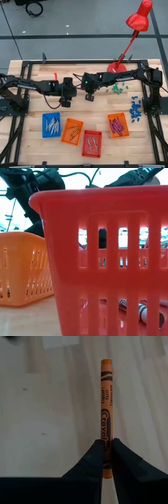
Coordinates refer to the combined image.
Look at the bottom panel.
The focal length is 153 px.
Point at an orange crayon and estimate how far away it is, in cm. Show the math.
Pixel: (106, 401)
Edge pixels: (107, 358), (107, 478)
Span in pixels = 478 − 358 = 120 px
Actual span ≈ 8.0 cm
Depth = focal length × actual span / span in pixels = 153 × 8.0 / 120 = 10.2 cm
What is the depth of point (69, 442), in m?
0.161
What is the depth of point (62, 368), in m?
0.171
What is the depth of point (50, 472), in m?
0.157
